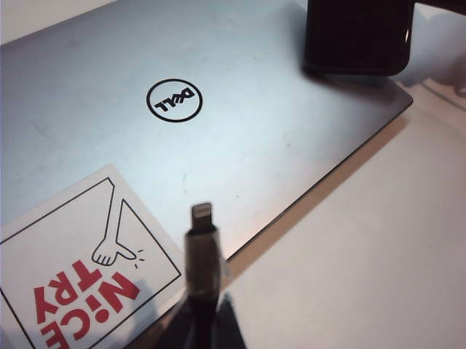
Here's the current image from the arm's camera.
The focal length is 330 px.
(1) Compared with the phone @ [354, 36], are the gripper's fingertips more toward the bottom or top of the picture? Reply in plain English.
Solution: The gripper's fingertips are nearer the bottom of the picture than the phone @ [354, 36].
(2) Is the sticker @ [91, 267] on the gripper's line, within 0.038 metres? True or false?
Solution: false
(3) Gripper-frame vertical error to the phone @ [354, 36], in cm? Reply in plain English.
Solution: The gripper's vertical error to the phone @ [354, 36], expressed in its own frame, is 4.8 centimetres up.
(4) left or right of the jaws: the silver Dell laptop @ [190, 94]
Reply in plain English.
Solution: The silver Dell laptop @ [190, 94] lies to the gripper's left.
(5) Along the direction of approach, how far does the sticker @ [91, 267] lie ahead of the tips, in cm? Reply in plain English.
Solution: Measured along the approach axis, the fingertips are short of the sticker @ [91, 267] by 7.0 centimetres.
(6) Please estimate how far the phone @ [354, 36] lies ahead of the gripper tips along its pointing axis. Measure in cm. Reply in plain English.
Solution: The along-axis distance from the fingertips to the phone @ [354, 36] works out to 21.6 centimetres.
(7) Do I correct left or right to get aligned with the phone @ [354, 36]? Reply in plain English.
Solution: Measured against the claw, the phone @ [354, 36] lies right.
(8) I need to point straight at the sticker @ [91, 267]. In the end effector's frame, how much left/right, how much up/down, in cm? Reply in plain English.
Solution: The in-plane displacement from the gripper axis to the sticker @ [91, 267] amounts to 7.3 centimetres to the left and 5.4 centimetres down.
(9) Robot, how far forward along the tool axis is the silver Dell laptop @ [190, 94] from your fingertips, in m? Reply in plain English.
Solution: Ignoring sideways offset, the silver Dell laptop @ [190, 94] is ahead of the fingertips along the gripper's pointing direction by 0.180 metres.
